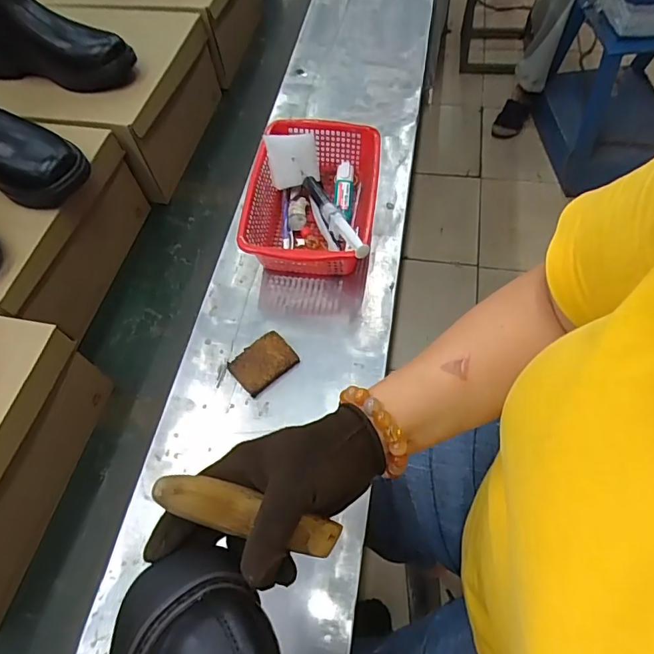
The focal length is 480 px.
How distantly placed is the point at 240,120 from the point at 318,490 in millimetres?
714

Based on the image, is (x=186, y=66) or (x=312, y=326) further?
(x=186, y=66)

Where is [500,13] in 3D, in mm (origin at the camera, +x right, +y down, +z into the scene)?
(826, -1491, 2257)

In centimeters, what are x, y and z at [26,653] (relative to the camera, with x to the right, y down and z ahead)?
(-27.0, 29.4, 43.6)

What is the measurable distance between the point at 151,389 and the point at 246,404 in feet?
0.41

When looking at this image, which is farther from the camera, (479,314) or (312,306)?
(312,306)

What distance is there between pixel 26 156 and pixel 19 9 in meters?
0.22

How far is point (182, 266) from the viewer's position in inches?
24.90

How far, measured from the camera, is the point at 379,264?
59.8 centimetres

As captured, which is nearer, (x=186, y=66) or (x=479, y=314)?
(x=479, y=314)

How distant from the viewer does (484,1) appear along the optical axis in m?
2.17

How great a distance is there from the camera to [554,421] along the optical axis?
0.23 meters

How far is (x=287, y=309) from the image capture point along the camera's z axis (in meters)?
0.57

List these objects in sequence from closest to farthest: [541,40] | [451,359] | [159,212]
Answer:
[451,359] → [159,212] → [541,40]

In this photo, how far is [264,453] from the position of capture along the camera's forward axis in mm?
297

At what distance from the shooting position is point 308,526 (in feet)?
0.99

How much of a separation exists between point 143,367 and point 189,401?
9.0 centimetres

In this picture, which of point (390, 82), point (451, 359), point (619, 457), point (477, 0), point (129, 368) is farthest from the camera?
point (477, 0)

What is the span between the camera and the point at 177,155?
0.74 meters

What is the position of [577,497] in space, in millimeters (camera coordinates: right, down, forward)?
(108, 73, 204)

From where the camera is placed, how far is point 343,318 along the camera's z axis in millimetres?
562

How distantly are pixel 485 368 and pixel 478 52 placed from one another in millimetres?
2266

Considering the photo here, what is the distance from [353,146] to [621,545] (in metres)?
0.57
